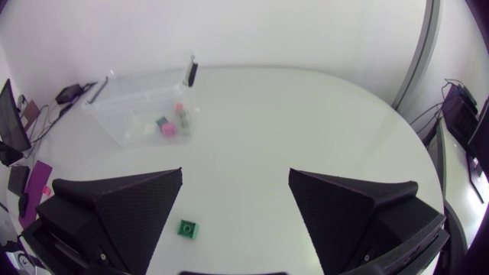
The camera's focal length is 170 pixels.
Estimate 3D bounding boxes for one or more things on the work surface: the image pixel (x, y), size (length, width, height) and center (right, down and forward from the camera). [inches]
- green toy brick: [188, 229]; [1.4, 1.2, 0.8]; [-4.0, 6.8, 11.0] in

